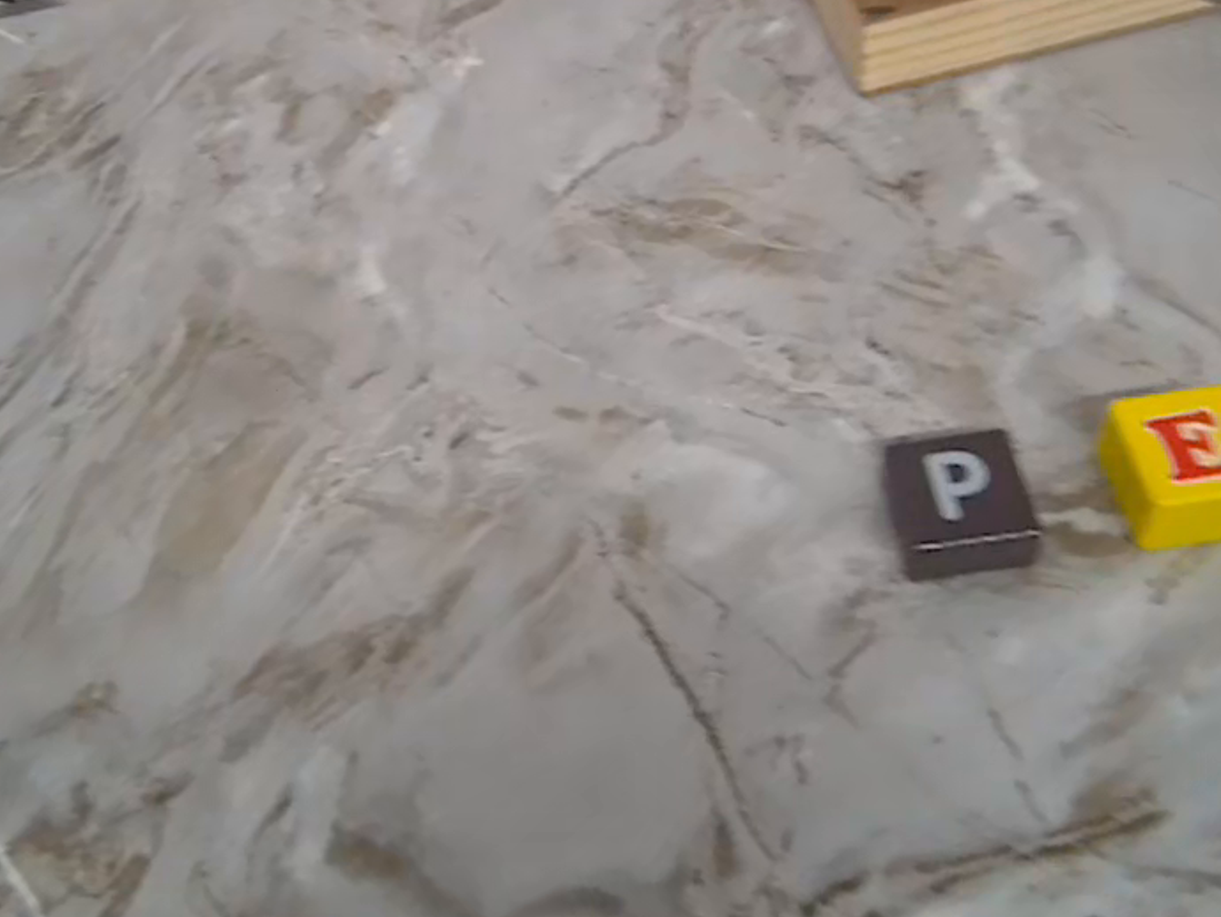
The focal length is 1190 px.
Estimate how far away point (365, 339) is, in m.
0.37
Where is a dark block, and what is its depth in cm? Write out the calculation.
Location: (963, 517)
Endpoints: (951, 432), (971, 573)
Apparent span = sqrt((971 - 951)^2 + (573 - 432)^2) = 142 px
Physical span ≈ 3.2 cm
Distance = focal length * physical span / apparent span = 1190 * 3.2 / 142 = 26.8 cm
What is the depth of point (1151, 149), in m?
0.36
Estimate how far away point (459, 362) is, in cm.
35.8
